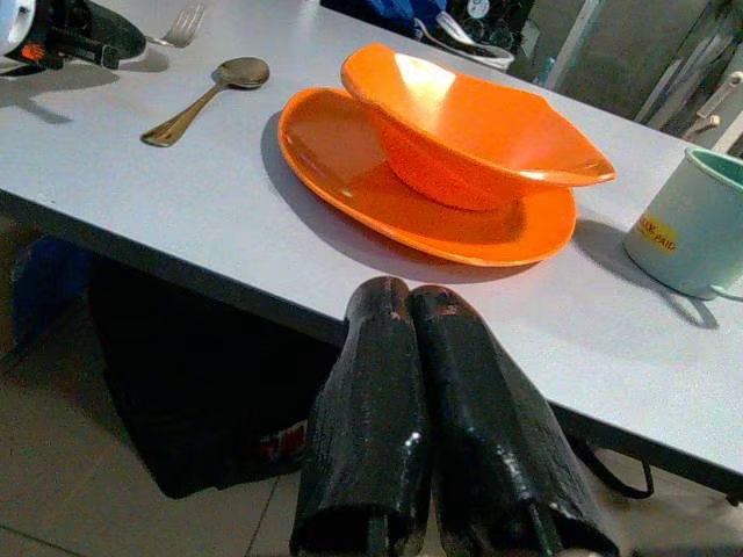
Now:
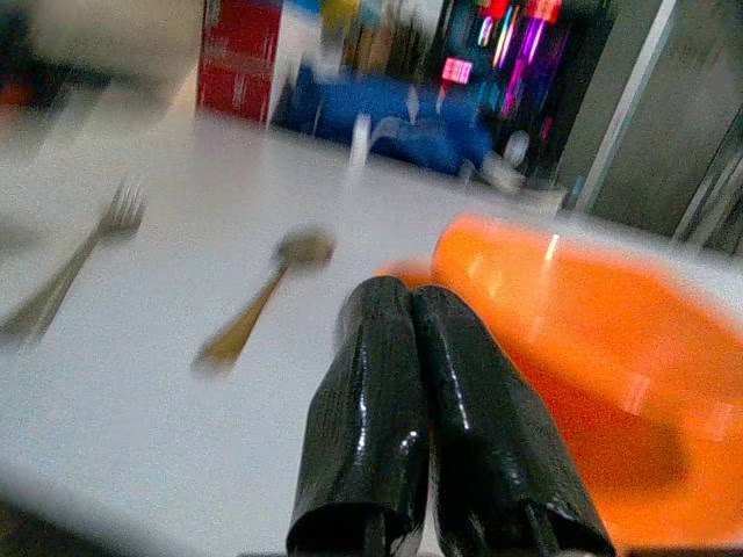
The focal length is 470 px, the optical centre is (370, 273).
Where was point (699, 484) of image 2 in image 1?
[518, 241]
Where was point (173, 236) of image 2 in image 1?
hidden
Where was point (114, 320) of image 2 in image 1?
[70, 107]
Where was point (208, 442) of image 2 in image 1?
[151, 186]
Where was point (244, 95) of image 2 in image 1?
out of view
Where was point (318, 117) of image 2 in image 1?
out of view
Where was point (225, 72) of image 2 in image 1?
out of view
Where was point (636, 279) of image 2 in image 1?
[521, 106]
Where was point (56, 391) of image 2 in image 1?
[28, 145]
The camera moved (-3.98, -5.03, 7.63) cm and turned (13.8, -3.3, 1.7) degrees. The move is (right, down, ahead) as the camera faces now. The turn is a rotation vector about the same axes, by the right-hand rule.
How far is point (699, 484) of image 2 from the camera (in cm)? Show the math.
In image 1: (518, 241)
Lens distortion: small
Corrected for the turn = (518, 241) rotated by (-13.8, 3.3, -1.7) degrees = (551, 351)
Disparity in x = 551 - 699 = -148 px
Pixels from centre = 551 - 370 = 181 px
Depth = (focal length * move right - pixels from centre * move ahead) / disparity = (470 * (-3.98) - 181 * 7.63) / (-148) = (-1870.6 - 1381.03) / (-148) = -3251.63 / (-148) = 22.0 cm
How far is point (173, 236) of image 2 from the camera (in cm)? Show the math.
In image 1: hidden, so can't triangulate
Estimated depth ~ 35.5 cm
